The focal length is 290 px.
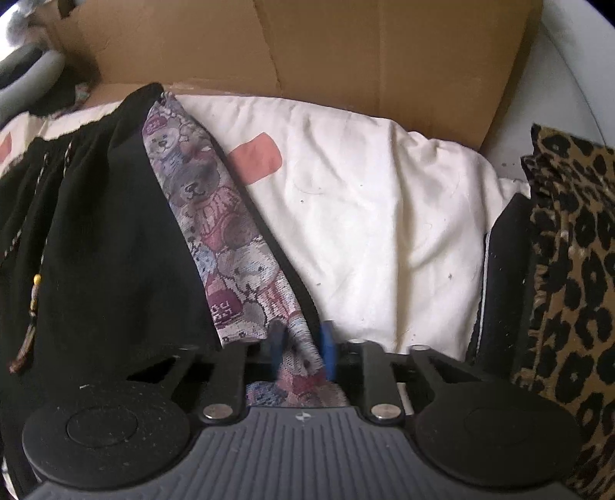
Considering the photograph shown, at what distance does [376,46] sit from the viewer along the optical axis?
0.589 ft

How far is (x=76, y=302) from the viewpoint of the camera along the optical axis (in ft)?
0.542

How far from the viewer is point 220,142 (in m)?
0.244

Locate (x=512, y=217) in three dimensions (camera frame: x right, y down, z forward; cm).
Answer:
(13.7, -2.8, 15.1)

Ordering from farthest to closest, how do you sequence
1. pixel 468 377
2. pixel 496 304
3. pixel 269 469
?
1. pixel 496 304
2. pixel 468 377
3. pixel 269 469

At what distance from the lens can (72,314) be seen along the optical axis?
16.1cm

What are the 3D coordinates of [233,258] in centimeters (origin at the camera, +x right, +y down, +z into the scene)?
(-4.5, -0.1, 17.4)

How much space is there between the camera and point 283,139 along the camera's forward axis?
23.1 cm

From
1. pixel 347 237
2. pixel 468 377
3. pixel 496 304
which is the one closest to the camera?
pixel 468 377

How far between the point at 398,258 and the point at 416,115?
0.153m

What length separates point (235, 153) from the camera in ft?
0.754

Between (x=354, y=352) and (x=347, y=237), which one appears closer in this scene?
(x=354, y=352)

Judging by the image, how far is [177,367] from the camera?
0.233ft

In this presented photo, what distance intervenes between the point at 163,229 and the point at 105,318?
0.077 m

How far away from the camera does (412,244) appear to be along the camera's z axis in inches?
6.67

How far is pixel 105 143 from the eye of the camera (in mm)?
224

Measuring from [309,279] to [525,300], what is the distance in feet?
0.421

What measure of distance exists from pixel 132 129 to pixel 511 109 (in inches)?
14.12

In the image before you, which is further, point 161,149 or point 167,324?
point 161,149

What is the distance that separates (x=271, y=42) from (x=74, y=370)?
332 mm

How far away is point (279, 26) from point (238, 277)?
230 mm

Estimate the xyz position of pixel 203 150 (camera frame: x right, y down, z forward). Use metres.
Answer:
(-0.080, -0.085, 0.201)

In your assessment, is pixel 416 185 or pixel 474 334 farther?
pixel 416 185
